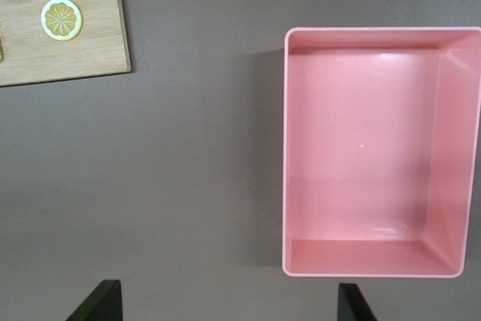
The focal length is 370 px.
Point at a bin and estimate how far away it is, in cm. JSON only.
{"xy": [379, 144], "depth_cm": 55.5}
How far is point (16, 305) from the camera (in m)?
0.626
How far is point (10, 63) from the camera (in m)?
0.547
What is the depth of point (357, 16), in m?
0.525
